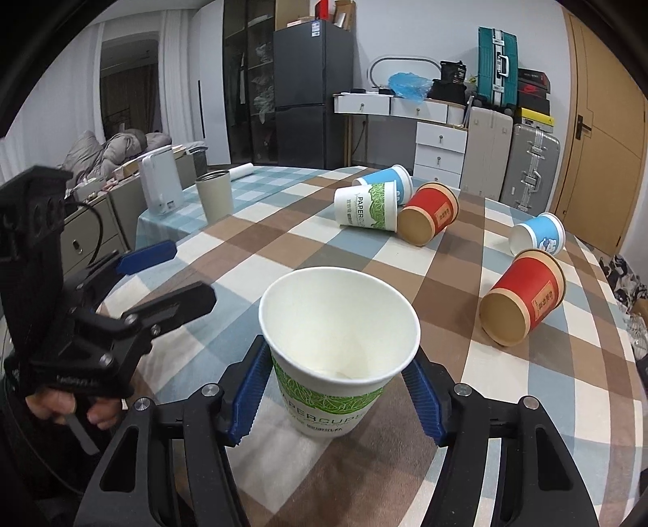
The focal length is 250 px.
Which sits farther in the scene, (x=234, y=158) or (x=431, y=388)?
(x=234, y=158)

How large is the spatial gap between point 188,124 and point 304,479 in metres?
4.143

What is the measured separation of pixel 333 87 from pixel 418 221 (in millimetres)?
2295

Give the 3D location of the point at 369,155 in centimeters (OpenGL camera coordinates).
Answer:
(38.7, 132.0, -241.9)

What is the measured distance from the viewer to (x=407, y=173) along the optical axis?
402 millimetres

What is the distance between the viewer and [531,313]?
0.163m

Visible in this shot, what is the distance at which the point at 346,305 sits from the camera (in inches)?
5.43

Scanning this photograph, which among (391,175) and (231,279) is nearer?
(231,279)

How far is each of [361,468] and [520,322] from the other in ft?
0.559

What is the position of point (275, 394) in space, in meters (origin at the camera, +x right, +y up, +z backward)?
(-0.044, -0.087, -0.170)

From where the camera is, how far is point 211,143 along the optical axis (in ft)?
9.988

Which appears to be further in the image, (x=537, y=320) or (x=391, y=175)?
(x=391, y=175)

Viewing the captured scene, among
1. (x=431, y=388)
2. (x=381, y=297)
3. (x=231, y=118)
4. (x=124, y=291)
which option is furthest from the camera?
(x=231, y=118)

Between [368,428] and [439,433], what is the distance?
104 mm

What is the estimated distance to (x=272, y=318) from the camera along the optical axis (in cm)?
11.2

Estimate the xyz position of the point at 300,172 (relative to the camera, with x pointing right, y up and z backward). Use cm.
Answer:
(-13.9, 45.1, -98.5)

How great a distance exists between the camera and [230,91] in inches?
97.76

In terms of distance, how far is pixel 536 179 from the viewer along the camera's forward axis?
113.5 cm

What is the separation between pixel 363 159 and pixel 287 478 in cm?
278.3

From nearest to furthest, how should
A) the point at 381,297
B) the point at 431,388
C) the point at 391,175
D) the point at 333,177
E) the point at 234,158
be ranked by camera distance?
1. the point at 431,388
2. the point at 381,297
3. the point at 391,175
4. the point at 333,177
5. the point at 234,158

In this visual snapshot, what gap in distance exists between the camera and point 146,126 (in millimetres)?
2783

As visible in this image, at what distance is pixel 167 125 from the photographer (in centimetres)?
244.7

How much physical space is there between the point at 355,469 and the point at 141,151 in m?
2.111
